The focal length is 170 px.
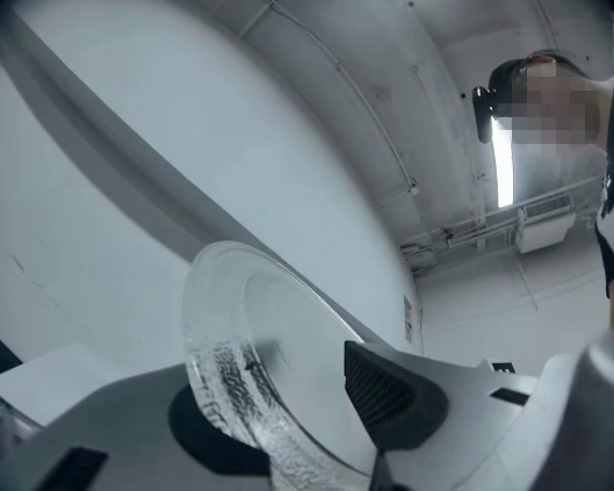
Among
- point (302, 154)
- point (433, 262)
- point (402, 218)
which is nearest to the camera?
point (302, 154)

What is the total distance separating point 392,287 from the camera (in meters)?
1.631

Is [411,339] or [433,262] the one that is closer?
[411,339]

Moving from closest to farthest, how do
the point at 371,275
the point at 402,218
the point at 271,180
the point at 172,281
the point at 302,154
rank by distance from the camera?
the point at 172,281
the point at 271,180
the point at 302,154
the point at 371,275
the point at 402,218

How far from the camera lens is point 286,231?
0.725 meters

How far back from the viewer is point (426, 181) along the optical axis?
6.144ft

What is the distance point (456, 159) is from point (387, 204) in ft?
3.333

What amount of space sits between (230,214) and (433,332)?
2.980 m

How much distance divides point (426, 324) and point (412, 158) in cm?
234.4

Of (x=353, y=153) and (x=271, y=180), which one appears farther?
(x=353, y=153)

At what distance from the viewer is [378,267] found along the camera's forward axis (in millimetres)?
1474

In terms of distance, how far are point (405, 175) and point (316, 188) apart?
1194 mm

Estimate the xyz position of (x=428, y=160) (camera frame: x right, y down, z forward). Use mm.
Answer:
(1393, -1002, 1696)

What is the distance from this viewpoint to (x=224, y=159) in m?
0.594

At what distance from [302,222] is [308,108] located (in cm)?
138.7

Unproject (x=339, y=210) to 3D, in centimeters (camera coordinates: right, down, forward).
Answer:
(22.4, -24.3, 119.5)

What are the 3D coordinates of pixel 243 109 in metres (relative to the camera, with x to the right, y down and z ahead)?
(-0.324, -0.704, 0.759)

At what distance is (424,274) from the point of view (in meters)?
2.687

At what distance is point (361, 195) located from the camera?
173.5 centimetres

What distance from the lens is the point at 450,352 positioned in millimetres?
1776

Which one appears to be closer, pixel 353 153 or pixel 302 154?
pixel 302 154

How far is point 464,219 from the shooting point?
2.006 m

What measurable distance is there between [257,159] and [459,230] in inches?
112.79
